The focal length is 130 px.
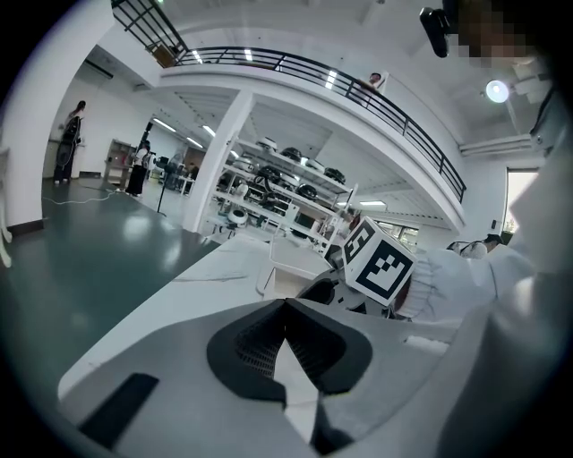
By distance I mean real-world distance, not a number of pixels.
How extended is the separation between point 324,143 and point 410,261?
10.793 ft

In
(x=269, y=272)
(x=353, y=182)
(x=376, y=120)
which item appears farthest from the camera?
(x=353, y=182)

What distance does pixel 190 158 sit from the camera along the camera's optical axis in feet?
15.217

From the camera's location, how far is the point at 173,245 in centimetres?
139.3

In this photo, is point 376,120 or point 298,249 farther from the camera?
point 376,120

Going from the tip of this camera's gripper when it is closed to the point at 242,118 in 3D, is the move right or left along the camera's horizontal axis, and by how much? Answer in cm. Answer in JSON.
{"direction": "left", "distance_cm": 66.7}

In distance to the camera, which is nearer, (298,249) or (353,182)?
(298,249)

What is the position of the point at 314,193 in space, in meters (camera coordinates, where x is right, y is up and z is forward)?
(0.437, 0.545, 1.985)

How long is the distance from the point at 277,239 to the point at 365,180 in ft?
12.338

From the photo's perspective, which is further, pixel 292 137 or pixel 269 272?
pixel 292 137

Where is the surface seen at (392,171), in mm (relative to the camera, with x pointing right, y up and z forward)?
(2217, 1214, 2255)

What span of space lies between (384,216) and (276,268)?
6.016 metres

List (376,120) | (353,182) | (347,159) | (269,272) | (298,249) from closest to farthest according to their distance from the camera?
(269,272), (298,249), (376,120), (347,159), (353,182)

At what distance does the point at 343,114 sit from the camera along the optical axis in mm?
1538

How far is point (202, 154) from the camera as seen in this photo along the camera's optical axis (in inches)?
182.19

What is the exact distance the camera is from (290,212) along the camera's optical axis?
6.269 meters

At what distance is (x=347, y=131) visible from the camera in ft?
5.293

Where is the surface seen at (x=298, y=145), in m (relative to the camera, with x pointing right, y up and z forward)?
(0.332, 2.195, 3.177)

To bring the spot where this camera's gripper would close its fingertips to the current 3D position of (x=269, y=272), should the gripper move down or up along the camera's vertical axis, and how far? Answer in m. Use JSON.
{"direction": "down", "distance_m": 0.037}

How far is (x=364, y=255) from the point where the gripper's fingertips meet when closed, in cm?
7.2

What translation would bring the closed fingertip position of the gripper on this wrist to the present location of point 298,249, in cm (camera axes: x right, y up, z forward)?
(3.5, -1.3, 34.5)

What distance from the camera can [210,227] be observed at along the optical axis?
297.6 cm

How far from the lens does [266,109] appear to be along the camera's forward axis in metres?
2.185

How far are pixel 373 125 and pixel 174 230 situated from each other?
341.8 centimetres

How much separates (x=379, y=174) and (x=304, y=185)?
208.4 centimetres

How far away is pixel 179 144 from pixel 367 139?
277.22 inches

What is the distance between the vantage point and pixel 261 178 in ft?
5.956
